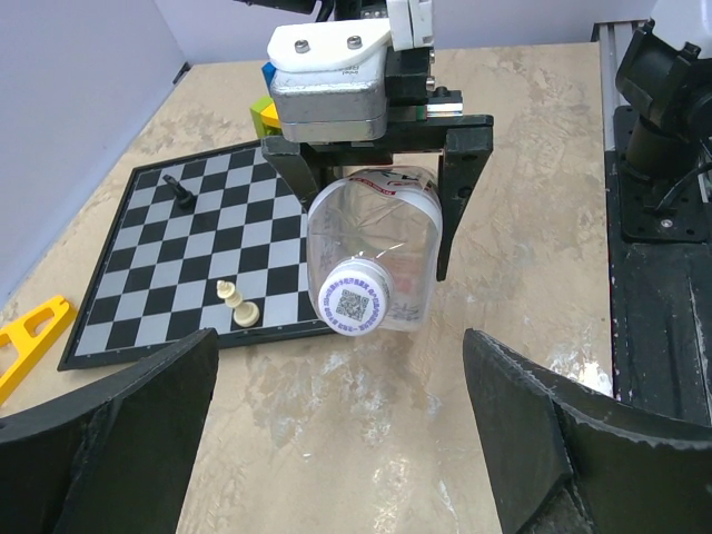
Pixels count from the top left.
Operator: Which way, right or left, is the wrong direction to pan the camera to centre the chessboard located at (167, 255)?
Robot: Right.
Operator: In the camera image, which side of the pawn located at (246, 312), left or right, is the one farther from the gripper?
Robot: Left.
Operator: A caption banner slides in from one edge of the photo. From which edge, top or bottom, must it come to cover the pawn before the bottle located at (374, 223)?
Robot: Bottom.
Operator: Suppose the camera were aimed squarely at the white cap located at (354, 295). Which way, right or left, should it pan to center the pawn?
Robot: Left.
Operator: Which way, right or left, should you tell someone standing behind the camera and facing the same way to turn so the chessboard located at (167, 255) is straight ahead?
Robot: Left.
